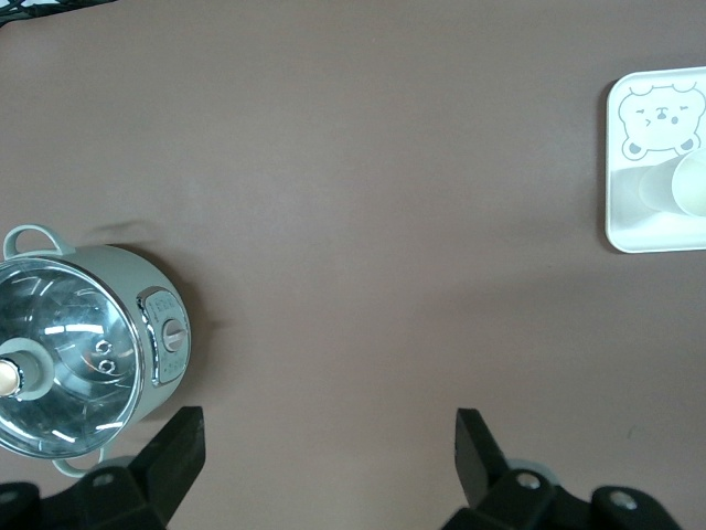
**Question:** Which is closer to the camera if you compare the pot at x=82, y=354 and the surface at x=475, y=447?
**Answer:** the surface at x=475, y=447

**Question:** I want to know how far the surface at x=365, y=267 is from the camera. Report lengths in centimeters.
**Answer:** 58.3 centimeters

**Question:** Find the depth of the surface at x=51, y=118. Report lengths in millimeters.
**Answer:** 591 millimeters

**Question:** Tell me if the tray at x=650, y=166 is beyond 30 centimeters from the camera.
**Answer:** yes

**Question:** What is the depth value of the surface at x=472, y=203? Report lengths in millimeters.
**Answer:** 562 millimeters

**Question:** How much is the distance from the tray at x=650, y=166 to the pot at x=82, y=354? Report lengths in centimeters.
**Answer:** 76.6 centimeters

